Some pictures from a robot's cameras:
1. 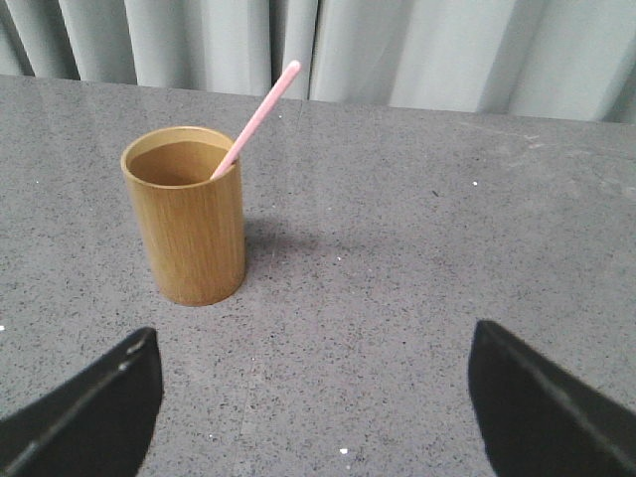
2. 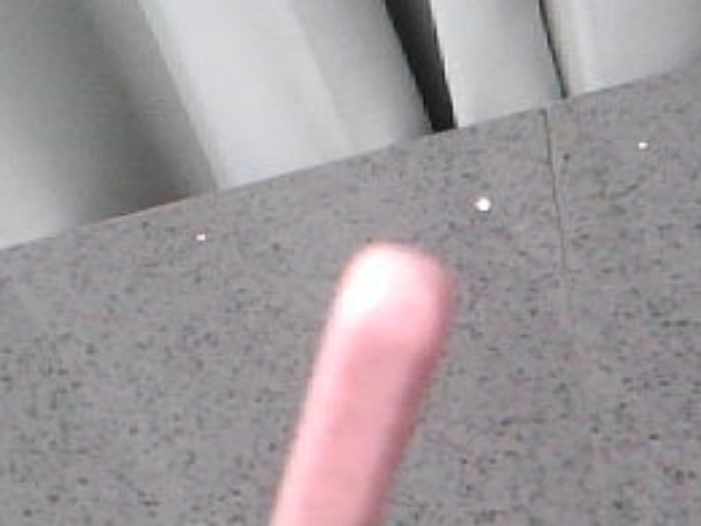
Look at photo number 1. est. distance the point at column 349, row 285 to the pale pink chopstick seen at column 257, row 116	0.190 metres
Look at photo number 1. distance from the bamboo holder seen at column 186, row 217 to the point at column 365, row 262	0.188 metres
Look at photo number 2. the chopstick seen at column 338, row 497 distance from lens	0.091 metres
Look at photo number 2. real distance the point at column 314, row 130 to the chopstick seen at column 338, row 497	0.415 metres
